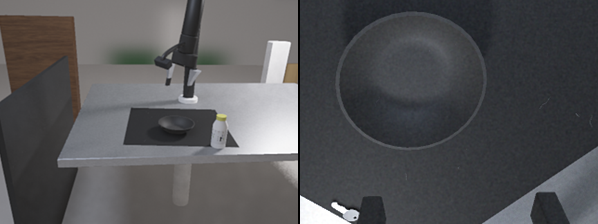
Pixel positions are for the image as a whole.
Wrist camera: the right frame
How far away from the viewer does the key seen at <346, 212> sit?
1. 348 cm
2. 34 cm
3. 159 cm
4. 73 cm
2
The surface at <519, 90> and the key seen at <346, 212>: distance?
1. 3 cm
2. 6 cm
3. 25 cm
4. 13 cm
3
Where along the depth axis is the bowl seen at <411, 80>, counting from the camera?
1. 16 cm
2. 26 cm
2
